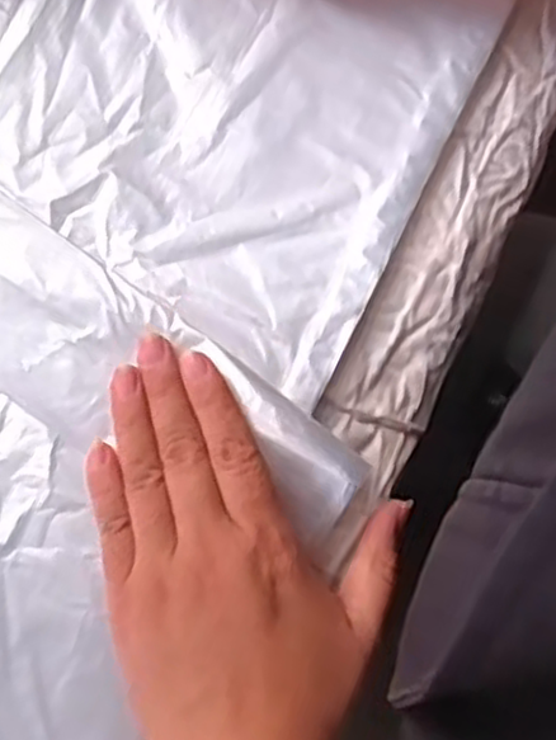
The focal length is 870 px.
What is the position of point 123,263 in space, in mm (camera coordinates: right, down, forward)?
(-61, -42, 335)

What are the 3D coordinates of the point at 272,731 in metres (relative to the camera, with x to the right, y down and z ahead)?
(-0.003, 0.109, 0.284)

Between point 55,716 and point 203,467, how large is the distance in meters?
0.098

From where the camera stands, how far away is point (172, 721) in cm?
29.1

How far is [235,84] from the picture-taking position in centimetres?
34.8

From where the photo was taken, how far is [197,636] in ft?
0.959

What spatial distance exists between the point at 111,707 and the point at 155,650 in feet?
0.123

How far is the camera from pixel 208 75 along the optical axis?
0.348 metres

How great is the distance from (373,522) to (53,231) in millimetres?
165

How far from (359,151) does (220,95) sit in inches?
2.45

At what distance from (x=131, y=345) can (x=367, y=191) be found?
113 mm

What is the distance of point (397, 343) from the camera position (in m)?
0.348

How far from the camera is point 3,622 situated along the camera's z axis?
315 mm

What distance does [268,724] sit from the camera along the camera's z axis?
285 millimetres

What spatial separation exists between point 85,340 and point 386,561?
0.137 m

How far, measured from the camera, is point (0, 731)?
1.015 ft

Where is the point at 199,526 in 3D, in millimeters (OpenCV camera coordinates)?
(-27, 51, 302)

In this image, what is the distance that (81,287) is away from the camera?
332 mm
